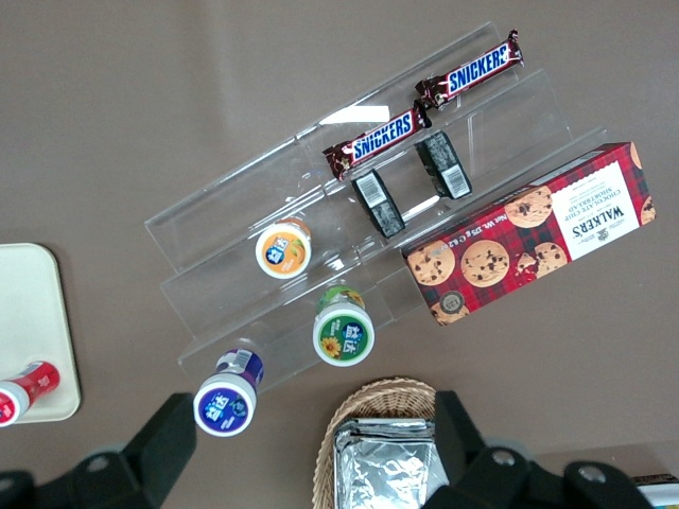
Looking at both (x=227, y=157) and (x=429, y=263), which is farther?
(x=227, y=157)

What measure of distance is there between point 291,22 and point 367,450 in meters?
0.56

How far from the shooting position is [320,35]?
1.764 feet

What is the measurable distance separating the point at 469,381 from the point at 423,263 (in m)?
0.29

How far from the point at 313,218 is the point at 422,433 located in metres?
0.32

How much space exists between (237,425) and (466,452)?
323 mm

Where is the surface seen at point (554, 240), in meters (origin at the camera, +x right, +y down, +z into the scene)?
(0.200, -0.011, 0.406)

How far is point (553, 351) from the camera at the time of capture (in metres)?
0.62

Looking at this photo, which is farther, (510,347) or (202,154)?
(510,347)

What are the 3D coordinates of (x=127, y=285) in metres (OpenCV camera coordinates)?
(-0.303, 0.048, 0.588)

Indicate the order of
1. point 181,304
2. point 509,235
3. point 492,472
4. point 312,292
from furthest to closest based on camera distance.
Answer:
point 181,304 > point 312,292 > point 509,235 > point 492,472

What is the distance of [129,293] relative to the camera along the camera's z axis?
1.936ft

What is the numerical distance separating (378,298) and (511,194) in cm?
18.5

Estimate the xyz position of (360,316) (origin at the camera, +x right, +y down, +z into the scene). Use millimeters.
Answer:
(12, 56, 364)

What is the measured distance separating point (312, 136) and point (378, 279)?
0.679ft

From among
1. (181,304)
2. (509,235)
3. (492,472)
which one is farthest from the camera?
(181,304)

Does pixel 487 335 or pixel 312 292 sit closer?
pixel 312 292

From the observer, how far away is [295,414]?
2.052 ft

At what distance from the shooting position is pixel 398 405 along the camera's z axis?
0.62 m

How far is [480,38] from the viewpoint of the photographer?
541 millimetres

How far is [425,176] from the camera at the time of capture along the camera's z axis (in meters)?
0.57

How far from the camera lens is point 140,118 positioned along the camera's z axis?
1.802ft

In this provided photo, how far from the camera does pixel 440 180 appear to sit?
0.44 meters
